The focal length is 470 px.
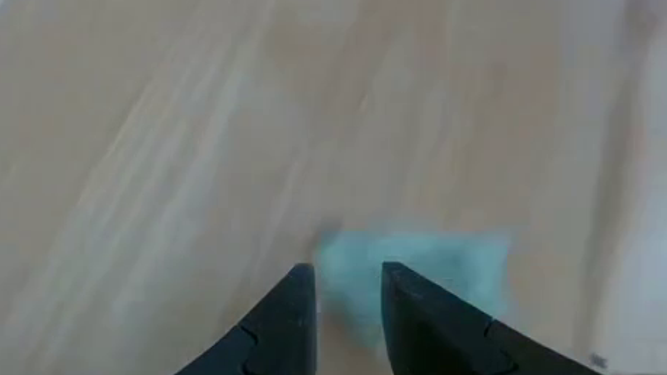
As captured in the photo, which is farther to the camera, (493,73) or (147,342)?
(493,73)

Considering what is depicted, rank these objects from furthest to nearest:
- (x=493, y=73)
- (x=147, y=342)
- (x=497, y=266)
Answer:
(x=493, y=73) → (x=497, y=266) → (x=147, y=342)

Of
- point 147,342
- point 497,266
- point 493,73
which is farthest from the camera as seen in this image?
point 493,73

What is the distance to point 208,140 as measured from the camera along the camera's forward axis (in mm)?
126

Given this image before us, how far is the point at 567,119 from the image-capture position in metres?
0.157

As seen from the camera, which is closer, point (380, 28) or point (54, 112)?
point (54, 112)

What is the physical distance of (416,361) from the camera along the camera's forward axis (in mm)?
83

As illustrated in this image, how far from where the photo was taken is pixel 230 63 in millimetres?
135

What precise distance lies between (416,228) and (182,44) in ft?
0.278

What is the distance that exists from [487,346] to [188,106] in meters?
0.097

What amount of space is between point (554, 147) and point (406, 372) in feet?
0.316

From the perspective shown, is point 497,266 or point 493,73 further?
point 493,73

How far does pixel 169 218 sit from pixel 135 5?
65 millimetres

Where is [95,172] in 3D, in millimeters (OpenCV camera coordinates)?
(-61, -4, 116)

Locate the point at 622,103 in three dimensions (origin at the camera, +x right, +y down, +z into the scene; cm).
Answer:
(9.7, -2.8, 16.4)

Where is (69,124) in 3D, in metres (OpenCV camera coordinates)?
(-0.069, -0.017, 0.118)

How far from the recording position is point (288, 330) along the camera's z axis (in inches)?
2.79

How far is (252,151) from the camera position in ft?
0.420

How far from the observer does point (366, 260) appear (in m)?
0.125

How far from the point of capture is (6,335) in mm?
100

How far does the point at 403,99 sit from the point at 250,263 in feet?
0.222

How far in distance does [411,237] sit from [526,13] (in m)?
0.095

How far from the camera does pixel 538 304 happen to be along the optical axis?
13.4 centimetres
